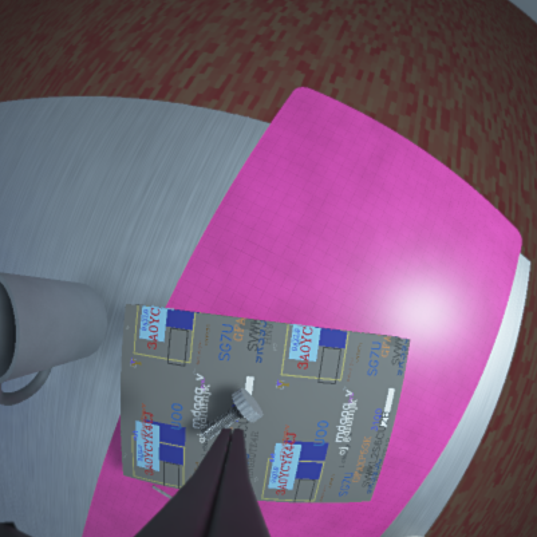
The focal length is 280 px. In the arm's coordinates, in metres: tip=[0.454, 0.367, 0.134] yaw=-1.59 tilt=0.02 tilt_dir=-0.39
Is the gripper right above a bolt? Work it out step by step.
Bolt: at (235, 414)
Going straight down, the gripper lands at: (239, 405)
Offset right in the picture ≈ -0.004 m
Offset up in the picture ≈ -0.009 m
Picture right, in the arm's axes = (cos(yaw), sin(yaw)) = (cos(-1.59), sin(-1.59)) = (-0.019, -1.000)
Picture up, in the arm's axes = (-sin(yaw), cos(yaw)) = (1.000, -0.019)
Move = offset right × picture right + offset up × picture up = -0.004 × (-0.019, -1.000) + (-0.009) × (1.000, -0.019) = (-0.009, 0.004) m
New position = tip + move = (0.454, 0.367) + (-0.009, 0.004) = (0.445, 0.371) m
Length of the move = √((-0.009)² + 0.004²) = 0.010 m
Lined up (within 0.02 m)? 0.010 < 0.02, so yes
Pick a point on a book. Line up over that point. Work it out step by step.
Book: at (288, 376)
Going straight down, the gripper lands at: (239, 405)
Offset right in the picture ≈ 0.033 m
Offset up in the picture ≈ 0.014 m
Picture right, in the arm's axes = (cos(yaw), sin(yaw)) = (cos(-1.59), sin(-1.59)) = (-0.019, -1.000)
Picture up, in the arm's axes = (-sin(yaw), cos(yaw)) = (1.000, -0.019)
Move = offset right × picture right + offset up × picture up = 0.033 × (-0.019, -1.000) + 0.014 × (1.000, -0.019) = (0.013, -0.033) m
New position = tip + move = (0.454, 0.367) + (0.013, -0.033) = (0.467, 0.334) m
Length of the move = √(0.013² + (-0.033)²) = 0.035 m
Lined up to begin with (within 0.02 m)? 0.035 ≥ 0.02, so no
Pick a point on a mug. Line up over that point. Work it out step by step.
Mug: at (42, 328)
Going straight down, the gripper lands at: (239, 405)
Offset right in the picture ≈ -0.115 m
Offset up in the picture ≈ 0.047 m
Picture right, in the arm's axes = (cos(yaw), sin(yaw)) = (cos(-1.59), sin(-1.59)) = (-0.019, -1.000)
Picture up, in the arm's axes = (-sin(yaw), cos(yaw)) = (1.000, -0.019)
Move = offset right × picture right + offset up × picture up = -0.115 × (-0.019, -1.000) + 0.047 × (1.000, -0.019) = (0.049, 0.114) m
New position = tip + move = (0.454, 0.367) + (0.049, 0.114) = (0.503, 0.481) m
Length of the move = √(0.049² + 0.114²) = 0.124 m
Lined up to begin with (within 0.02 m)? 0.124 ≥ 0.02, so no
